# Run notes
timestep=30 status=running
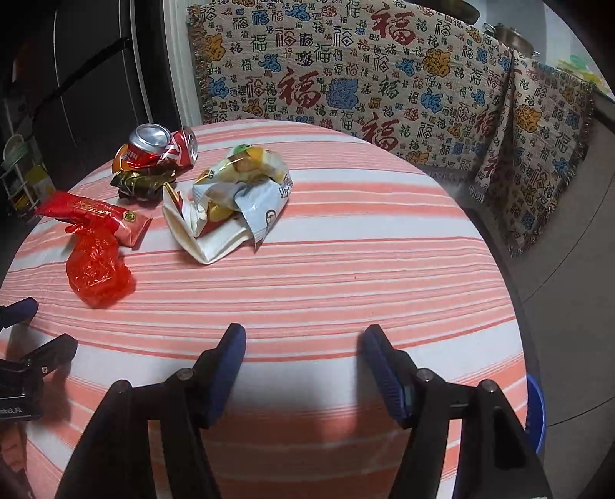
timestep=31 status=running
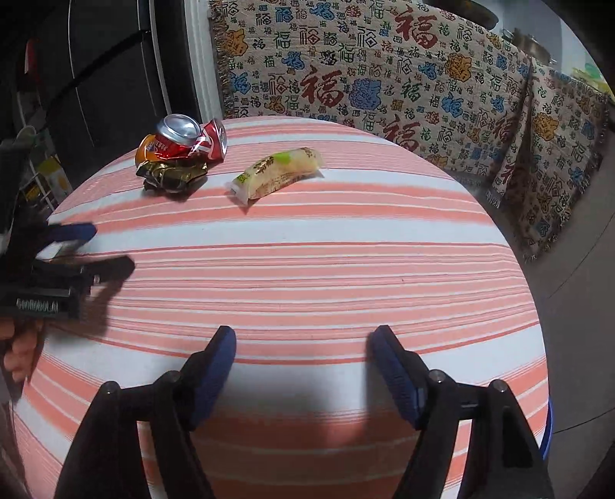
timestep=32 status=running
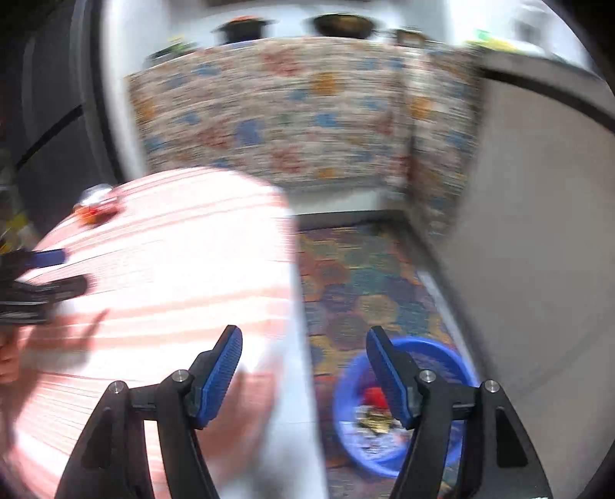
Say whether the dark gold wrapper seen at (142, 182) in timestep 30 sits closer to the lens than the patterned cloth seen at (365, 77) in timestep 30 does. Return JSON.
{"result": true}

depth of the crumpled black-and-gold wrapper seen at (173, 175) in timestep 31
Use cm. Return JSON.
{"result_cm": 19.2}

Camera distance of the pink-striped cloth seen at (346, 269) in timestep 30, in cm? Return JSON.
{"result_cm": 15.5}

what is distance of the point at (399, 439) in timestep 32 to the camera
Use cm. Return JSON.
{"result_cm": 36.0}

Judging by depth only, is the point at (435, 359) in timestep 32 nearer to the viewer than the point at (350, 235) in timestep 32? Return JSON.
{"result": true}

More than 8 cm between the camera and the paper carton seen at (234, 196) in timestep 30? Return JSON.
{"result": true}

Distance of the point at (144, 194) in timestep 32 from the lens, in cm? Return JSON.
{"result_cm": 39.8}

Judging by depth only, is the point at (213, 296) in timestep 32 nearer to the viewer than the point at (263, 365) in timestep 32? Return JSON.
{"result": false}

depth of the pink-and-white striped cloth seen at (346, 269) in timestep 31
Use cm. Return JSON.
{"result_cm": 15.3}

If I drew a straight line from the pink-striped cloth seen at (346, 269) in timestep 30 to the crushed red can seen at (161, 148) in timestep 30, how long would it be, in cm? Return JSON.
{"result_cm": 23.5}

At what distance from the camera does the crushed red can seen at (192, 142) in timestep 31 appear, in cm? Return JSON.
{"result_cm": 20.6}

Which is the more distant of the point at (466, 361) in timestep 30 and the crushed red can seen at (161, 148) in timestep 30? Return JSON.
{"result": "crushed red can seen at (161, 148) in timestep 30"}

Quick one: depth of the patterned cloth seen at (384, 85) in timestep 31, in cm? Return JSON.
{"result_cm": 48.3}

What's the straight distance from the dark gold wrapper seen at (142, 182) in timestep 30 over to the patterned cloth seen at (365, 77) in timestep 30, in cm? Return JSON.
{"result_cm": 61.6}

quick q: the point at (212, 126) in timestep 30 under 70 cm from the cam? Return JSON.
{"result": true}

